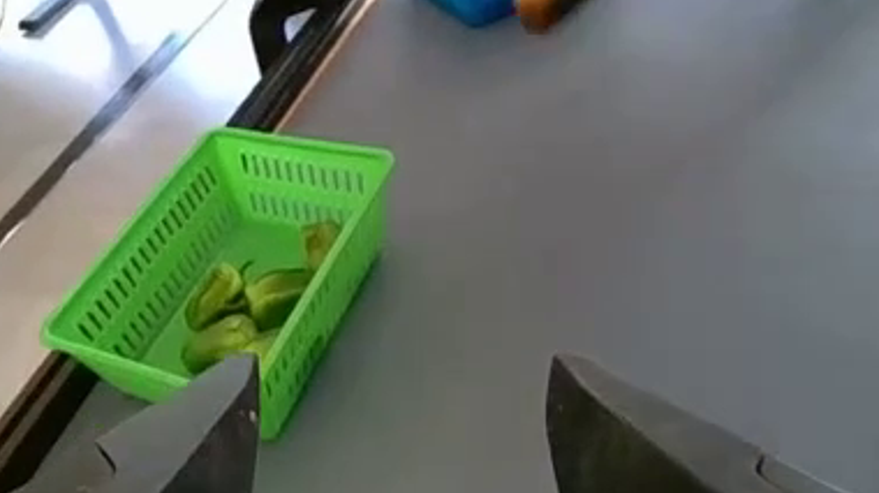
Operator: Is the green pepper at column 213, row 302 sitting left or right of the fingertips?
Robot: left
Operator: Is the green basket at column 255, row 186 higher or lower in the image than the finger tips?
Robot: higher
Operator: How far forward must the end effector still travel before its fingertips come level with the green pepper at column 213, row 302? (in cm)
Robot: 24.6 centimetres
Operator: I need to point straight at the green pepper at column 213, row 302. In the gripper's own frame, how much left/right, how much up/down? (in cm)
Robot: left 7.5 centimetres, down 9.4 centimetres
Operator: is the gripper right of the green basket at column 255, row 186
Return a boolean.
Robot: true
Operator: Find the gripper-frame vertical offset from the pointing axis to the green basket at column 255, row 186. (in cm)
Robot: down 5.2 centimetres
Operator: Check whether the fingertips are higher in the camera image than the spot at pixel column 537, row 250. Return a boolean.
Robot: false
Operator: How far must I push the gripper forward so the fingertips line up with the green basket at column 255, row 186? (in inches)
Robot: 12.4 inches
